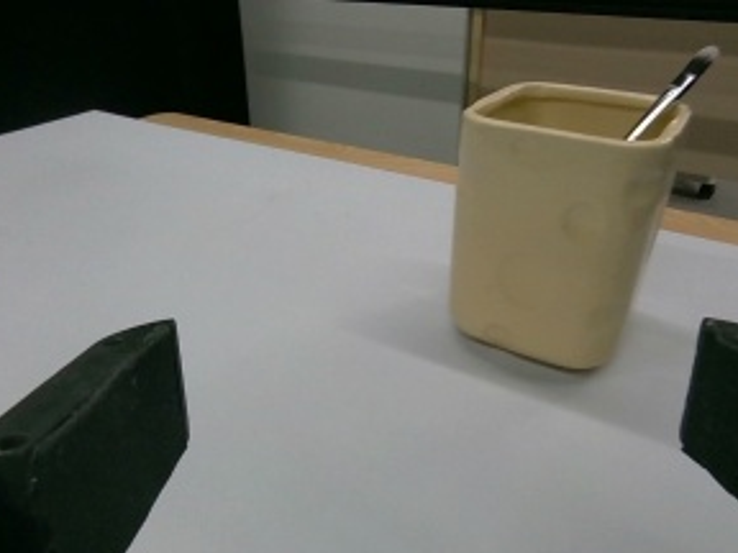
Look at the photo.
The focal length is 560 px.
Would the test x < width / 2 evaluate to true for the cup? no
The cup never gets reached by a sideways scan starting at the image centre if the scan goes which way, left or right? left
